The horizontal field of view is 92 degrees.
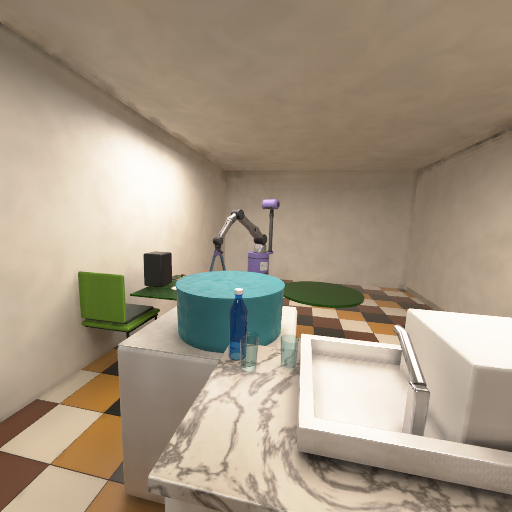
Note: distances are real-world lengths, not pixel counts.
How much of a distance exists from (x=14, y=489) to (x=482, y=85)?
4293mm

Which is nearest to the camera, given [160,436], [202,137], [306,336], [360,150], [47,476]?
[306,336]

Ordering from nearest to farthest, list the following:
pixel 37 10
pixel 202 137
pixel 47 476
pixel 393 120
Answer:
pixel 47 476 → pixel 37 10 → pixel 393 120 → pixel 202 137

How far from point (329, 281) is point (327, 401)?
552.3 centimetres

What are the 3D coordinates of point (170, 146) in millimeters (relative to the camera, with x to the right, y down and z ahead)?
(-1262, -1616, 3616)

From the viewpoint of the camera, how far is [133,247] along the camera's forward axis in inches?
116.44

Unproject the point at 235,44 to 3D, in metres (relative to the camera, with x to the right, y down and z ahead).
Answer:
(-0.143, -1.478, 1.712)

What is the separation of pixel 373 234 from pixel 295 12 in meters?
5.003

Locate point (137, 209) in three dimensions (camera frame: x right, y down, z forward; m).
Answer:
(-1.445, -0.567, 2.987)

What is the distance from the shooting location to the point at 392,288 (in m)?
5.714

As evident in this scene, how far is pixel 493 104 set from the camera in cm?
242.0

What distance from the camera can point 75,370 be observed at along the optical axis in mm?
2278

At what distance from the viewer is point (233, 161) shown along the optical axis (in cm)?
514.9

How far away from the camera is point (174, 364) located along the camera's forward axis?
1.125 metres

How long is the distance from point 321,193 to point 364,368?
5.350m

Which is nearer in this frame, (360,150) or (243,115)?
(243,115)

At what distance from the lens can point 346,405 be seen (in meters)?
0.711

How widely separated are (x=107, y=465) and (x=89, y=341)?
129.2 centimetres

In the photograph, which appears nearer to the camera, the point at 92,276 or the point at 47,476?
the point at 47,476

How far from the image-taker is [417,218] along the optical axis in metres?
5.231

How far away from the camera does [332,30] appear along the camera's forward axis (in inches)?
61.36

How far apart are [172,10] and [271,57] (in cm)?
72.3

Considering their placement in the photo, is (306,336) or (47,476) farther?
(47,476)
